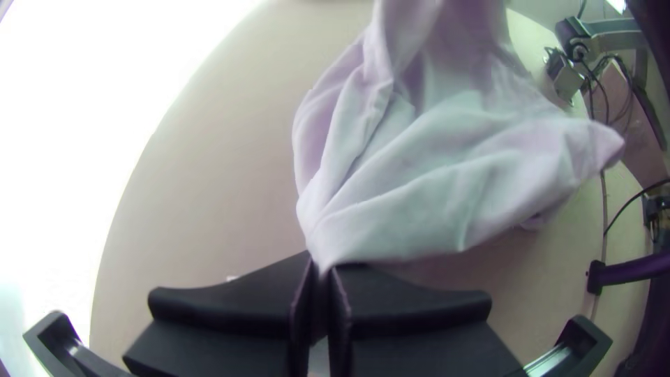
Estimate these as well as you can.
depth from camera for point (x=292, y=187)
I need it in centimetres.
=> 25.5 centimetres
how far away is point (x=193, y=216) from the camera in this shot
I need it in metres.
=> 0.267 metres
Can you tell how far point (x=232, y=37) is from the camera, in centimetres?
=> 38.8 centimetres
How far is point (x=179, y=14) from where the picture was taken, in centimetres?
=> 39.3 centimetres
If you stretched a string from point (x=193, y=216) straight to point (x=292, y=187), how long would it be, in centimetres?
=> 13.1 centimetres
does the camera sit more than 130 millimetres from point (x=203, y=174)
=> yes
